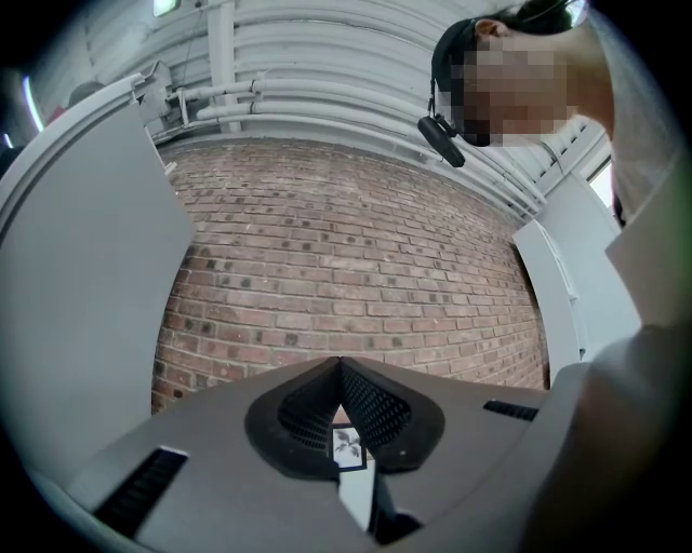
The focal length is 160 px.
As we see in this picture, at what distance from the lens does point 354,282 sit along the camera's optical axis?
614 mm

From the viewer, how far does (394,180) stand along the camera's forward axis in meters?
1.007

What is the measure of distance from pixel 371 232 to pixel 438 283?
396 millimetres

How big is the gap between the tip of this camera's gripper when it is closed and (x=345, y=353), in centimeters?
43.9

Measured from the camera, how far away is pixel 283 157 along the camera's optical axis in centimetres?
89.5

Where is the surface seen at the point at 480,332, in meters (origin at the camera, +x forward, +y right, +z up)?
(0.644, 0.668, -0.276)

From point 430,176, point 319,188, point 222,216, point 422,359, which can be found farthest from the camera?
point 430,176

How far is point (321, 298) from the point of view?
1.854ft

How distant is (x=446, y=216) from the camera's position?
0.964 meters

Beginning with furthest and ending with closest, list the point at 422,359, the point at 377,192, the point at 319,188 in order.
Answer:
the point at 377,192, the point at 319,188, the point at 422,359

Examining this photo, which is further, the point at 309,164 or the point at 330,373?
the point at 309,164

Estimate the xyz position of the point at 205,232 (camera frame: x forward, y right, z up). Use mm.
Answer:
(573, -607, 191)

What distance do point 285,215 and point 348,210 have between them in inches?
11.93

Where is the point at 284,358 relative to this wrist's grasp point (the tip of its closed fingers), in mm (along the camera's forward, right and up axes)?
(348, -194, -201)

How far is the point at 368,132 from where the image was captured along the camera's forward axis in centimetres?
96.7

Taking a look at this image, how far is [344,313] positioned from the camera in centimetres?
55.6

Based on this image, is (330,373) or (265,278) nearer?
(330,373)

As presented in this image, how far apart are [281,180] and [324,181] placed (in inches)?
9.45

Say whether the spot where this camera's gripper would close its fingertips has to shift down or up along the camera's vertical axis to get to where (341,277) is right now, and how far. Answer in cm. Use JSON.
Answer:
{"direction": "up", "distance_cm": 5.0}

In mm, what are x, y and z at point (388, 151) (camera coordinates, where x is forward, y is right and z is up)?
(1210, 387, 1105)

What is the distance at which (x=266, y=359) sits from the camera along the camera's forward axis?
17.49 inches

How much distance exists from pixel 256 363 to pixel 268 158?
3.764 feet

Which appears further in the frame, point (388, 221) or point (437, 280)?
point (388, 221)

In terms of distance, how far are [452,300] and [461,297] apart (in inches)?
2.75

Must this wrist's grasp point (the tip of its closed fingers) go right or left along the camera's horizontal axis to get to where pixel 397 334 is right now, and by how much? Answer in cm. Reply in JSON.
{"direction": "right", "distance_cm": 18.4}

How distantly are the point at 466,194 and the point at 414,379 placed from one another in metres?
1.836

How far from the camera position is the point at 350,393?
0.093 metres
